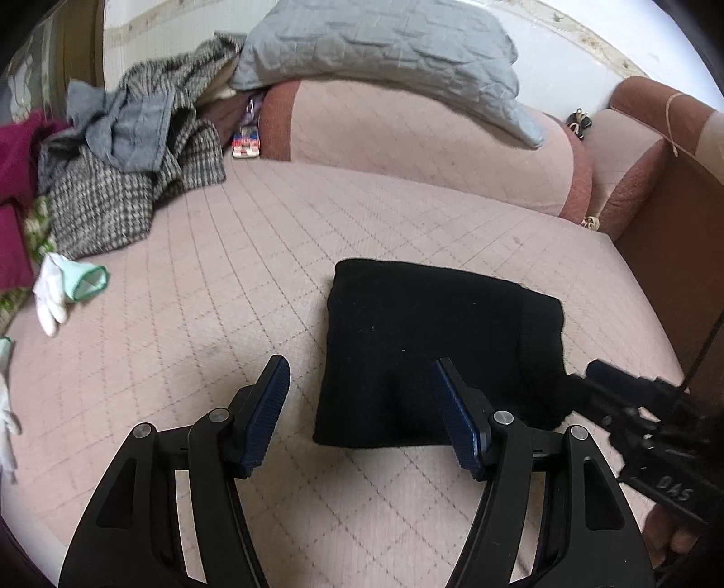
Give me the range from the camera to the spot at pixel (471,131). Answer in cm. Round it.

44 centimetres.

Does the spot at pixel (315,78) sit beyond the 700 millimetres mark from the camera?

No.

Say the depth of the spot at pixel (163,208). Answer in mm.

354 millimetres.

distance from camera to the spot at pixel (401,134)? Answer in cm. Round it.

47 centimetres.

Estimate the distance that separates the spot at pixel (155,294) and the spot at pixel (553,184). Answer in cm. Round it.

72 centimetres.

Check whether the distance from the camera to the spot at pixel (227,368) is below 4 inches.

No.

